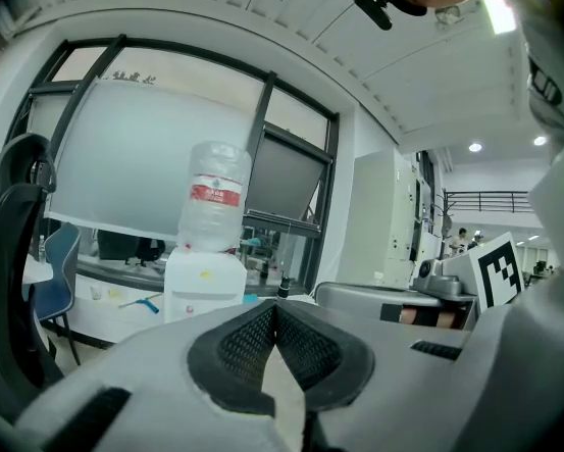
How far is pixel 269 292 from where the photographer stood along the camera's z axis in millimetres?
1390

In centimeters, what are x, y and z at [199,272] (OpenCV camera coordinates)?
(-28.7, 16.6, 48.3)

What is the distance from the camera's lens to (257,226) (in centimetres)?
126.6

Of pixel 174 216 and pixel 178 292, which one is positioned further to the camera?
pixel 174 216

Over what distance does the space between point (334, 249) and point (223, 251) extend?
112.4 centimetres

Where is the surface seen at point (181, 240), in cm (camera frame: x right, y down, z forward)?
(-38.8, 5.6, 52.3)

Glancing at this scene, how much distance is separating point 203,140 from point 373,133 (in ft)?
6.438

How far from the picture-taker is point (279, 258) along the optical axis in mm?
1769

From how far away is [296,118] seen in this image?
1464 millimetres

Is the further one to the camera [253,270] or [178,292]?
[253,270]

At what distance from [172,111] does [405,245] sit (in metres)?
2.302

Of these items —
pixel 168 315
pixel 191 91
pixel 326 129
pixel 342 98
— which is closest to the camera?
pixel 168 315

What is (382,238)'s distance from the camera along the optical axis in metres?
1.060

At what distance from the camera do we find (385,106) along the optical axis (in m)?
1.603

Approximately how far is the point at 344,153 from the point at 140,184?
191.7 cm

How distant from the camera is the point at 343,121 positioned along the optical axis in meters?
1.598

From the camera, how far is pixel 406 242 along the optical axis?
47.35 inches

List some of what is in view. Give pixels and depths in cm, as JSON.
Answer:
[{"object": "jug", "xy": [217, 194], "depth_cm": 53.4}]
